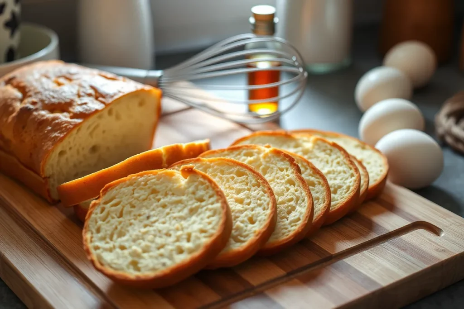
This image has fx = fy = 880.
Does the width of the metal wire whisk near (228,66) exceed 30 millimeters? Answer: Yes
How wide does the hand have to open to take the bottle cork stopper near (263,20)? Use mm. Tell me briefly. Answer: To fit around the bottle cork stopper near (263,20), the fingers should spread 24 millimeters.
Can you estimate how wide the glass bottle near (264,76) actually is? Use mm. Tell me briefly. Answer: Width-wise, the glass bottle near (264,76) comes in at 28 millimeters.
